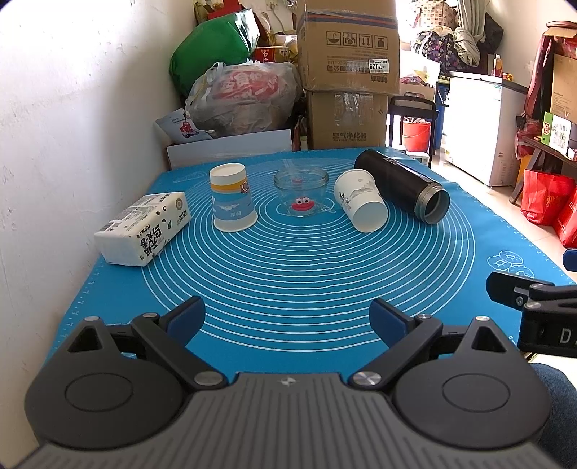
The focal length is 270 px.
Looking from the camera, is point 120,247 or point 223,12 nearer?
point 120,247

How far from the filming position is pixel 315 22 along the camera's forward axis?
0.51 m

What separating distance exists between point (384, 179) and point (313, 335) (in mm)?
285

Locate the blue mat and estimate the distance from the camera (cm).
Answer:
(289, 274), 29.5 cm

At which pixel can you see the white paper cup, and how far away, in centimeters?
[361,206], 33.0 centimeters

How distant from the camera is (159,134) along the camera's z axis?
668mm

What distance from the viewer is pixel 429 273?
274 mm

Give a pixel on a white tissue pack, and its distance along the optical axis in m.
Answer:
(142, 227), 0.302 m

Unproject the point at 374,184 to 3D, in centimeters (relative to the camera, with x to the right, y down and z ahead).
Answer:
(11.8, -7.2, 36.0)

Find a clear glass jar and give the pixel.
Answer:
(301, 193)

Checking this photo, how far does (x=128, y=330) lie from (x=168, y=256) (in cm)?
27.3

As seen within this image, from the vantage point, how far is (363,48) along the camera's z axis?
545 millimetres

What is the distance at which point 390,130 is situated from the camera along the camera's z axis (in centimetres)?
79.0

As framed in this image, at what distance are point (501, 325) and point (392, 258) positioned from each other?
151 mm

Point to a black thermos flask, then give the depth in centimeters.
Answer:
[402,186], 36.9 centimeters

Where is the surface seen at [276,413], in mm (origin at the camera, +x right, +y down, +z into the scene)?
(-3, 37, 47)

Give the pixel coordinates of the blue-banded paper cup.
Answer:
[233, 197]

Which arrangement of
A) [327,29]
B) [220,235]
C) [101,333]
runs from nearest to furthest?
[101,333], [220,235], [327,29]

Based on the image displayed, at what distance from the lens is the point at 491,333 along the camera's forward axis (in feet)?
0.23

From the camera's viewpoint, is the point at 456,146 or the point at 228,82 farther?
the point at 456,146

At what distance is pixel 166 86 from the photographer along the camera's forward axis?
696 millimetres

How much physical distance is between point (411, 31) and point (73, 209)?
9.157 ft

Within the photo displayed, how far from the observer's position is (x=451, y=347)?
0.268 ft
